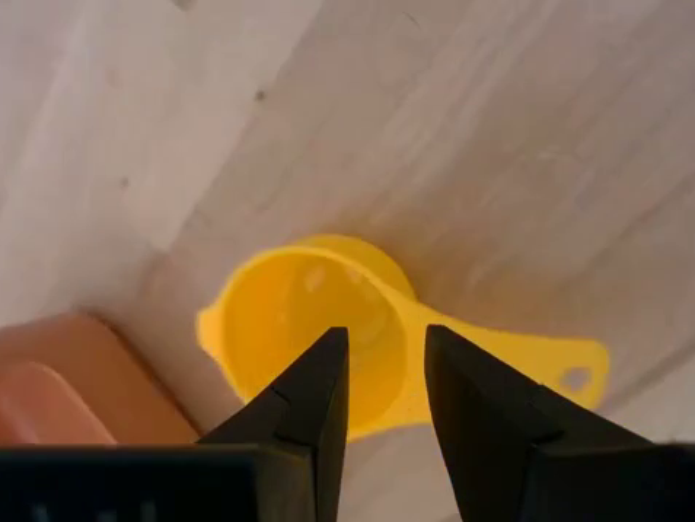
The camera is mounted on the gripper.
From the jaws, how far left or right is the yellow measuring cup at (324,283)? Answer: left 18 mm
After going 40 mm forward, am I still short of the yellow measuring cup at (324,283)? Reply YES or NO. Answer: YES
